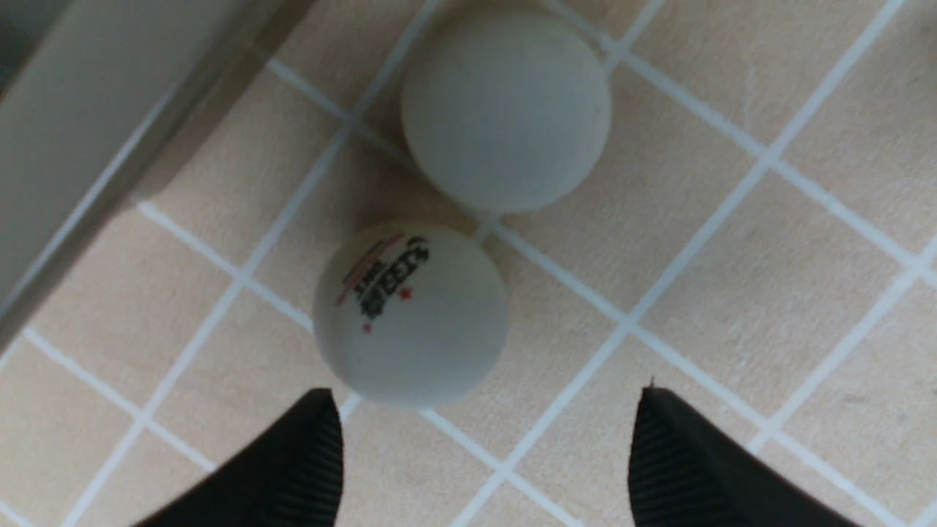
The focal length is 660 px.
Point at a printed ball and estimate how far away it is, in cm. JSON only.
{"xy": [410, 315], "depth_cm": 12.2}
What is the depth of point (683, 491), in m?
0.09
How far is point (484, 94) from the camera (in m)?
0.11
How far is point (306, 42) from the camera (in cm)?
15.0
